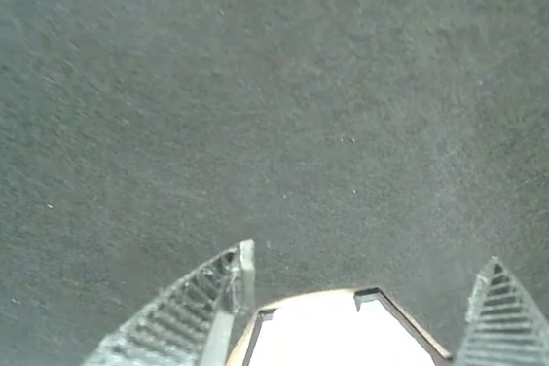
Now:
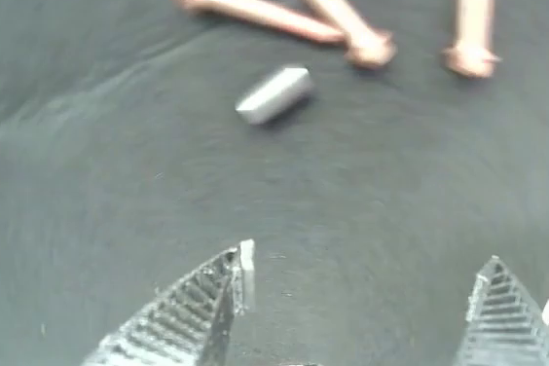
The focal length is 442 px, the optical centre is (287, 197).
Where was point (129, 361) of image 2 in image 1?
on the gripper
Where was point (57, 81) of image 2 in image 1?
out of view
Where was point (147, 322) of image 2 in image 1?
on the gripper
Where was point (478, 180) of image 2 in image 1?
out of view
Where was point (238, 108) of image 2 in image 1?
out of view
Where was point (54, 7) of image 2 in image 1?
out of view
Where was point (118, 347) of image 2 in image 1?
on the gripper
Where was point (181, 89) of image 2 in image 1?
out of view
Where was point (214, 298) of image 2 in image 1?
on the gripper
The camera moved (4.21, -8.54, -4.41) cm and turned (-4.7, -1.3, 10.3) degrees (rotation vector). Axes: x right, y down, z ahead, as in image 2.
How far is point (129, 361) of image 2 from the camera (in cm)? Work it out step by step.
In image 1: it moves with the camera, so can't triangulate
Depth ≈ 8.5 cm
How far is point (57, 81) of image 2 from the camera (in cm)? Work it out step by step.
In image 1: out of view, so can't triangulate
Depth ≈ 23.1 cm
